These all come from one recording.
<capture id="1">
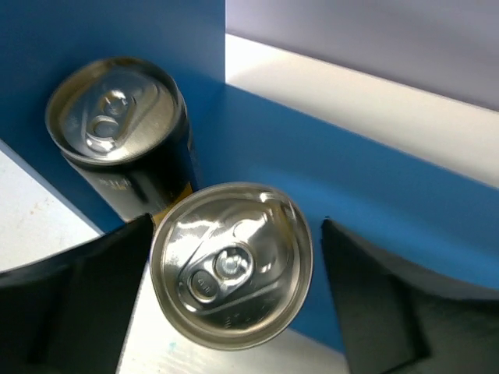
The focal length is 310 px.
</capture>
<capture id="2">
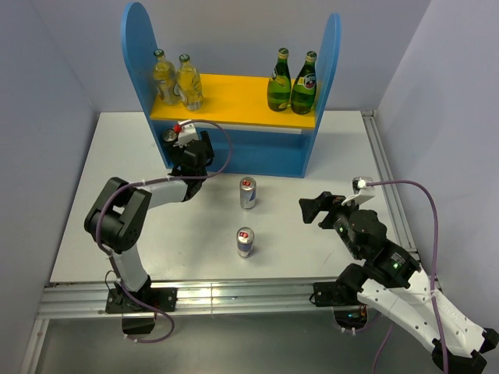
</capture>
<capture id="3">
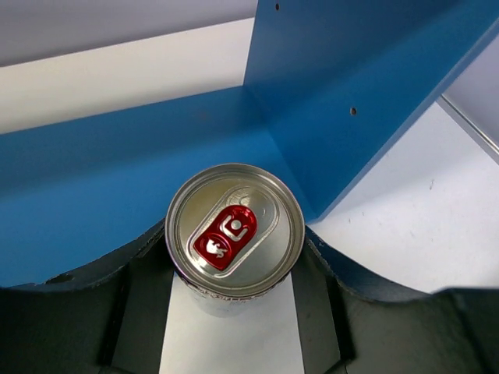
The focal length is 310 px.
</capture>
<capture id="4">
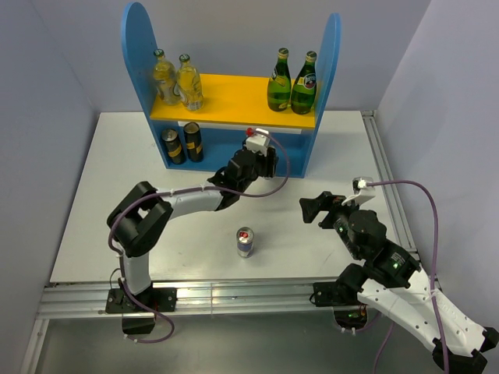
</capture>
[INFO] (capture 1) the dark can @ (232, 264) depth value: 12.9 centimeters.
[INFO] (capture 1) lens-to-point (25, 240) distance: 25.2 centimeters.
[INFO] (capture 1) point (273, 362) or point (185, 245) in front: Point (185, 245).
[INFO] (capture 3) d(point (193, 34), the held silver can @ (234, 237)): 40.0 centimeters.
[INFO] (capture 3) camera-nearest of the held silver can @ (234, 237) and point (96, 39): The held silver can @ (234, 237).
